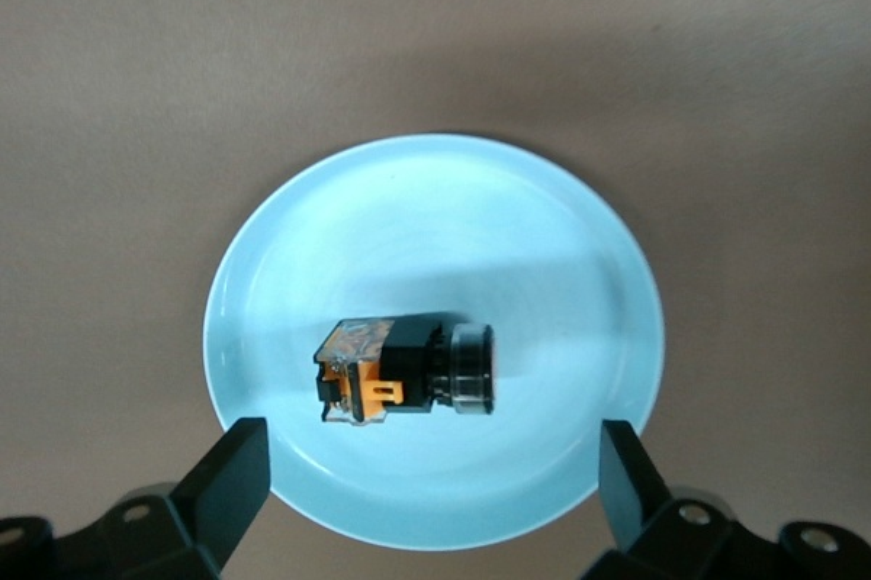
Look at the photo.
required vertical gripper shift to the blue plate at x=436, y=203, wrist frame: up 70mm
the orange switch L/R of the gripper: left
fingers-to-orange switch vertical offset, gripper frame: up 9mm
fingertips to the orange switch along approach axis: 45mm
